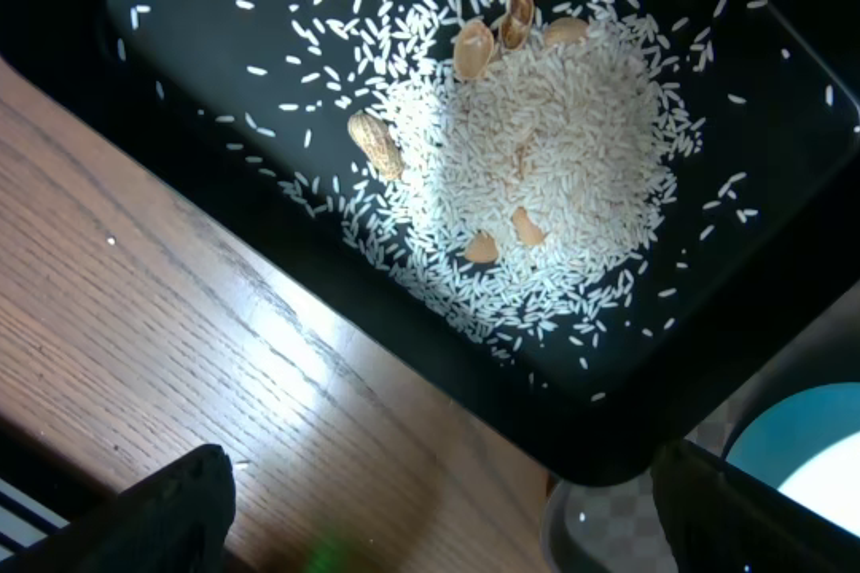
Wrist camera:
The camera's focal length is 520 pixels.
Q1. How far in the gripper's pointing direction does the bowl located at column 859, row 468 lie beyond the fingertips? A rough figure will do. Say it as you would aloud.
A1. Ten centimetres.

Q2. Work out how the tool tip must move in its own frame to touch the rice located at column 548, row 177. A rough figure will do. Say it as you would aloud.
A2. Right by four centimetres; up by two centimetres; forward by twelve centimetres.

Q3. Which way and how far, horizontally and vertically, to line the fingers up with the bowl located at column 859, row 468? A rough figure will do. Say it as you would aloud.
A3. Right by nineteen centimetres; down by eleven centimetres.

